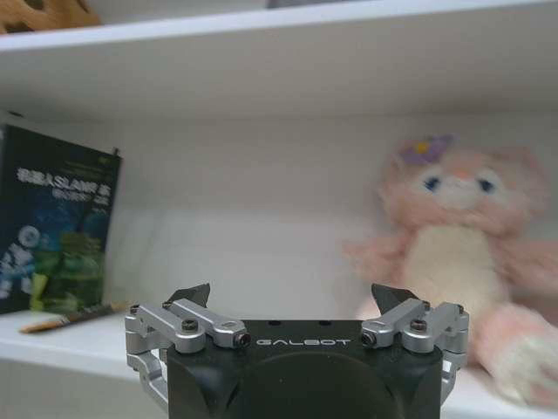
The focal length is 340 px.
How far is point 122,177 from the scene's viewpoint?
24.95 inches

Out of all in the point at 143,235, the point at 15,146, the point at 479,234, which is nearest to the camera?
the point at 479,234

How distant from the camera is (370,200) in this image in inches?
20.57

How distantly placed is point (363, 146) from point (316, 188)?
99mm

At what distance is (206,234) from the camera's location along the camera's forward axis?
58.4cm

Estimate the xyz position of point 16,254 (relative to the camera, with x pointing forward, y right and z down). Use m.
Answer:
(0.495, -0.382, 0.064)

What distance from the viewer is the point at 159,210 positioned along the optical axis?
0.61 metres

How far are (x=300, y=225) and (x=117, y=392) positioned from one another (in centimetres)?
44.2

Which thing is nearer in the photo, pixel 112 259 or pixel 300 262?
pixel 300 262

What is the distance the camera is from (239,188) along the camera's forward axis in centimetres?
57.5

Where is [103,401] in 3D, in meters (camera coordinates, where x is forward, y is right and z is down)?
(0.605, -0.309, 0.342)

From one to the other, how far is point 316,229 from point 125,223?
0.35 metres

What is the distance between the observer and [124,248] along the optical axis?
62.2 cm

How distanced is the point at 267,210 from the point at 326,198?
0.10 m

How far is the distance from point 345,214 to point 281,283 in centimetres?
15.0

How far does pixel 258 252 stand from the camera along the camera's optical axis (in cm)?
56.0

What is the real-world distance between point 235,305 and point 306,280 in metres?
0.12

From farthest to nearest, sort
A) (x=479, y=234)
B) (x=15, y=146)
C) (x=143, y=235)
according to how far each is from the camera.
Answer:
1. (x=143, y=235)
2. (x=15, y=146)
3. (x=479, y=234)

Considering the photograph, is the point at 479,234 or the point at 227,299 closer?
the point at 479,234

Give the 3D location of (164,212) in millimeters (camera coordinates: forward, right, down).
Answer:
(607, -198, 2)

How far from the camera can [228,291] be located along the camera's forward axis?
56.7 cm

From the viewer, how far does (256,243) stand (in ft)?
1.84

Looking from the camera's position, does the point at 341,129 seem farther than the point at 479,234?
Yes
